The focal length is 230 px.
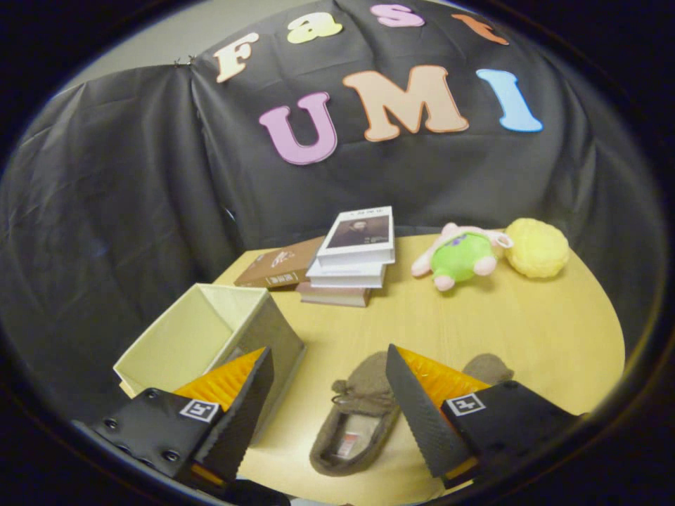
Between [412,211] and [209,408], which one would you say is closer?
[209,408]

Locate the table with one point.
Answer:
[545,330]

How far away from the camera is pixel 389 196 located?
2.665 feet

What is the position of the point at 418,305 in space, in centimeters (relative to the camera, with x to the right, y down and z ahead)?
(16.5, 12.0, 43.6)

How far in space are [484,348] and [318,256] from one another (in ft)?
1.317

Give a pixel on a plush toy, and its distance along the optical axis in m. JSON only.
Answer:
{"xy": [460, 256], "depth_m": 0.408}

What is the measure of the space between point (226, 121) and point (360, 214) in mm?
831

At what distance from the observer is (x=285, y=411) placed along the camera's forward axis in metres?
0.279

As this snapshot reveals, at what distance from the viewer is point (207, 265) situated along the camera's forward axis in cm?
91.9

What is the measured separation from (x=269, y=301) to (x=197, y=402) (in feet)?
0.883

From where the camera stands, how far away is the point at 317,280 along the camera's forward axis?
0.509m

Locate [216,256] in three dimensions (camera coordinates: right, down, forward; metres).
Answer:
(-0.555, 0.016, 0.956)

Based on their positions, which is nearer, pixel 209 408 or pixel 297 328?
pixel 209 408

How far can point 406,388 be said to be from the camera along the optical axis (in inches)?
3.81

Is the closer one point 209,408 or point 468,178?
point 209,408

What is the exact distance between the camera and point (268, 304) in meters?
0.321

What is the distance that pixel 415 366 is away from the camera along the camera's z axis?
10.8 centimetres

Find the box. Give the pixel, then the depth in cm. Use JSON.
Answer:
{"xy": [207, 345], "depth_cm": 39.2}

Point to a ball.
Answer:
(536, 247)

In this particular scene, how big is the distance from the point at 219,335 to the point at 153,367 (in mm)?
187

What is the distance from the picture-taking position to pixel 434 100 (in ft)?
1.787
